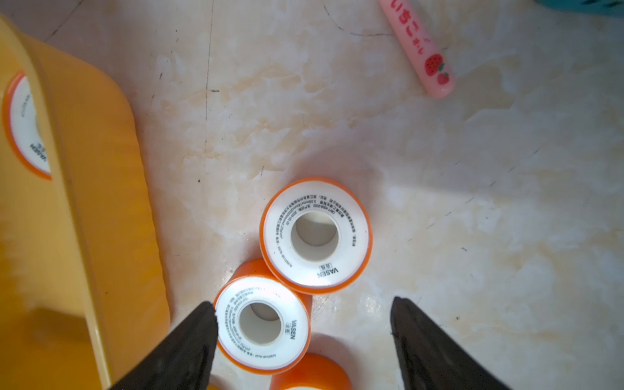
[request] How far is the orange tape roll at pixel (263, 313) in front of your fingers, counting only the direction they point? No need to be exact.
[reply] 5 cm
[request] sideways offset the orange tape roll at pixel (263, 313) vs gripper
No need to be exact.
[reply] 3 cm to the left
